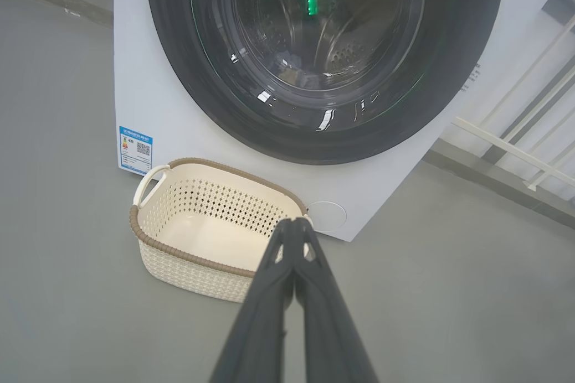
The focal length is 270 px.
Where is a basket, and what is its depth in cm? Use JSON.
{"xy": [206, 217], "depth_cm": 59.4}
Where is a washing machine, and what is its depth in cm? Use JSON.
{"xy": [302, 83], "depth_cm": 48.3}
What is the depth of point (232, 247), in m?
0.57
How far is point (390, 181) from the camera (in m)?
0.56
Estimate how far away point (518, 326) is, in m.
0.73
